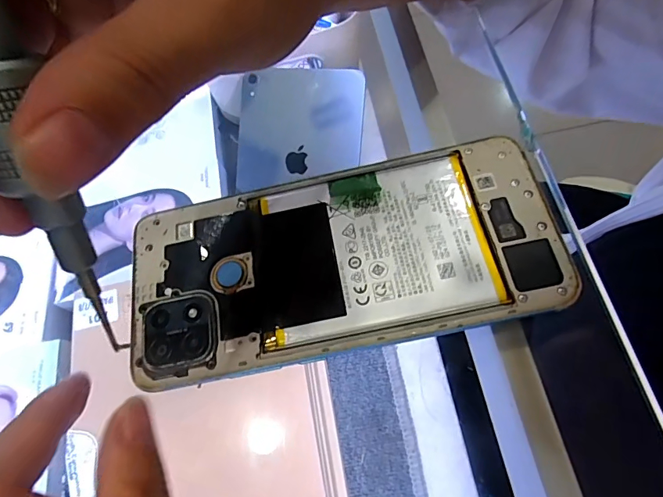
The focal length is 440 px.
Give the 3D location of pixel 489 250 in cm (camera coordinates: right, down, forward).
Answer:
(5.8, 0.1, 16.0)

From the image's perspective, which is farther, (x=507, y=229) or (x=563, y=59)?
(x=563, y=59)

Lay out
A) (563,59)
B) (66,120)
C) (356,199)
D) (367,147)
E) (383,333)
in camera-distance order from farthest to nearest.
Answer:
1. (367,147)
2. (563,59)
3. (356,199)
4. (383,333)
5. (66,120)

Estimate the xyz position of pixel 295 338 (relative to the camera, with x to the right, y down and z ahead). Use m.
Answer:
(-0.013, 0.032, 0.157)

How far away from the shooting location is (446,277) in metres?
0.159

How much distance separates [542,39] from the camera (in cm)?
25.5

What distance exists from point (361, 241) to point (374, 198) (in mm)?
20

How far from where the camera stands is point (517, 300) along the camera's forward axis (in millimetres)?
153

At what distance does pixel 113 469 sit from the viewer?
0.113m

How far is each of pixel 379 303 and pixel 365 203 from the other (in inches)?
1.64

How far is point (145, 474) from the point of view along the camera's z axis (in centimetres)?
11.5

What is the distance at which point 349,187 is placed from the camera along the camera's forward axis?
17.9 cm

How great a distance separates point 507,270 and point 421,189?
4.5 centimetres

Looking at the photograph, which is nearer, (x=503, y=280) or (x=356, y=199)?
(x=503, y=280)

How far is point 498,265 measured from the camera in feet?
0.519

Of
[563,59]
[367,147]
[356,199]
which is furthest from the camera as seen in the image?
[367,147]

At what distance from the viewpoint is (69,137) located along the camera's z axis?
0.075m

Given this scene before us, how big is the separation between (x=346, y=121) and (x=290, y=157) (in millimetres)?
71

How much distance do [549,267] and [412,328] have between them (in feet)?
0.175

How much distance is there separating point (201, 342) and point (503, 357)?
11.1 cm

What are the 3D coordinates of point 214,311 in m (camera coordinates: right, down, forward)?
(-0.044, 0.024, 0.165)

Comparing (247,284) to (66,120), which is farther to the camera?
(247,284)

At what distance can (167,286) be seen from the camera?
0.564 ft
